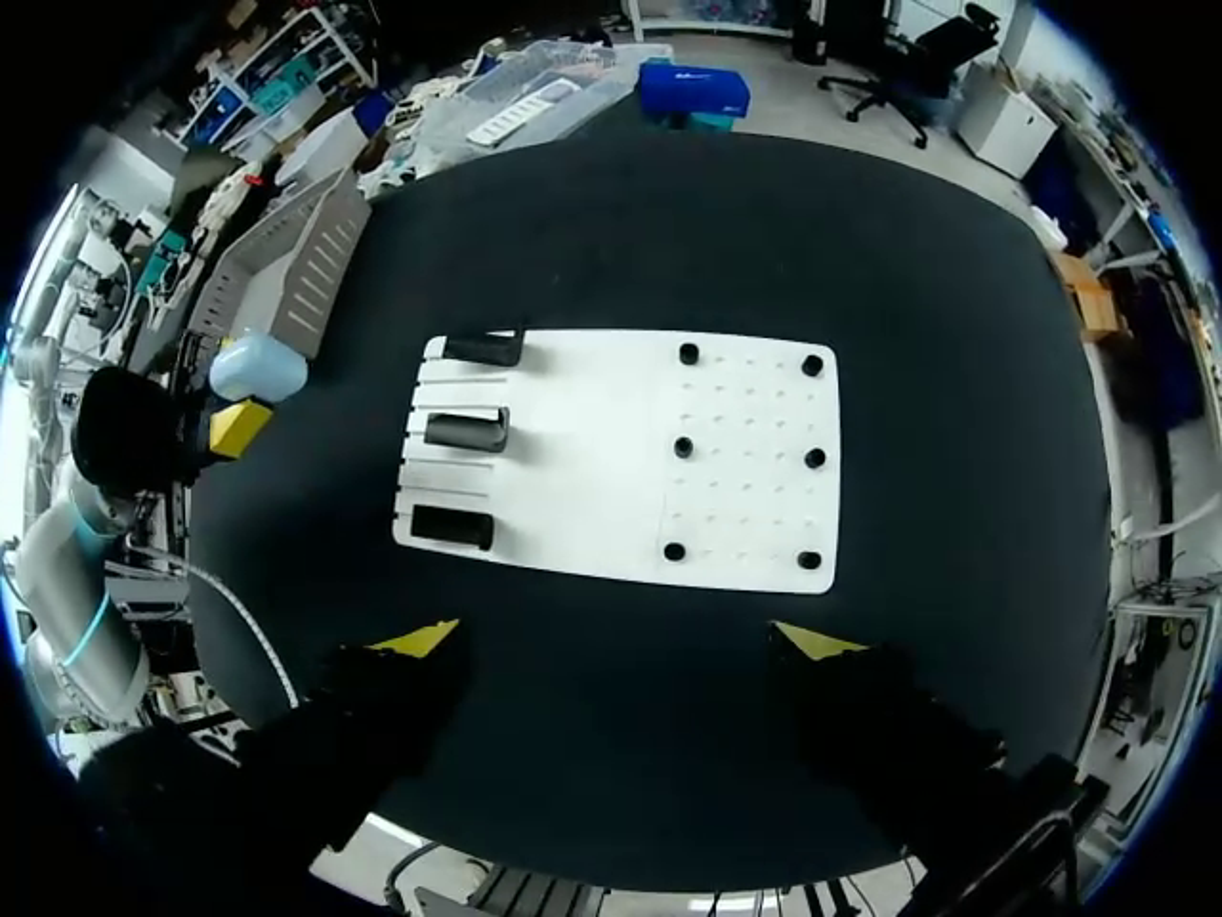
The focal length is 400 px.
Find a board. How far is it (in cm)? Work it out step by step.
Pixel: (590, 470)
Edge pixels: (611, 577), (629, 332)
Size in pixels = √((629 - 611)² + (577 - 332)²) = 246 px
Physical size ≈ 15.7 cm
Distance = focal length × physical size / size in pixels = 400 × 15.7 / 246 = 25.5 cm
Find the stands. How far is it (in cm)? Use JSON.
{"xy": [464, 430], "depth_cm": 23.3}
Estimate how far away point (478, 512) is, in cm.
23.3
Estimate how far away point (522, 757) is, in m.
0.231
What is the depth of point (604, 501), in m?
0.240
